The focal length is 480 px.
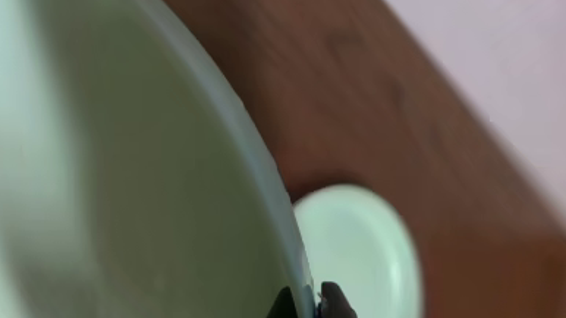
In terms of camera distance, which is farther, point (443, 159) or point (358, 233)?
point (443, 159)

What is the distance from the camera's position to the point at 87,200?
0.400 ft

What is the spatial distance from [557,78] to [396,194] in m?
0.209

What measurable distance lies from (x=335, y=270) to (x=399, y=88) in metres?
0.208

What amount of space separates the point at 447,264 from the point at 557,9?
0.277 m

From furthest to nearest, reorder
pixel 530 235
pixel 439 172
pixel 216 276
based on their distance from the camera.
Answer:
1. pixel 530 235
2. pixel 439 172
3. pixel 216 276

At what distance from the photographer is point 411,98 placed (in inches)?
19.88

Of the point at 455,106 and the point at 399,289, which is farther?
the point at 455,106

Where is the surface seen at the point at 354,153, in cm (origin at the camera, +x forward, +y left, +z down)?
(43.5, -6.5, -0.6)

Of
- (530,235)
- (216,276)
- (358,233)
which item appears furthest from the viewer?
(530,235)

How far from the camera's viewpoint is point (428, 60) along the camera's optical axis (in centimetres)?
53.5

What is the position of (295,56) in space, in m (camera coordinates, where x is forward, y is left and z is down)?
(0.400, -0.011, -0.087)

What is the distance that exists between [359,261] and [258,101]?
16.4 centimetres

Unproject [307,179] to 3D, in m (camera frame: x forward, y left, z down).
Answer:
(0.394, -0.020, 0.017)

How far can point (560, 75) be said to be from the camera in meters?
0.474

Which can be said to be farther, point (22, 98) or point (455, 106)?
point (455, 106)

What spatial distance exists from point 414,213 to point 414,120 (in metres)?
0.099

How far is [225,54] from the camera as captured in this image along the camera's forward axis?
1.160 ft

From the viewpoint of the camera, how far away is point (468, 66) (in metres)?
0.516

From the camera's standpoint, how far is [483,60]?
49.8cm

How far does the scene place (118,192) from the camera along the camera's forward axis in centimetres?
11.8

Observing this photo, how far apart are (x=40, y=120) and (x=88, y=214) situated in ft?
0.086

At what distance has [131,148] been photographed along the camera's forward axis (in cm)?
11.3
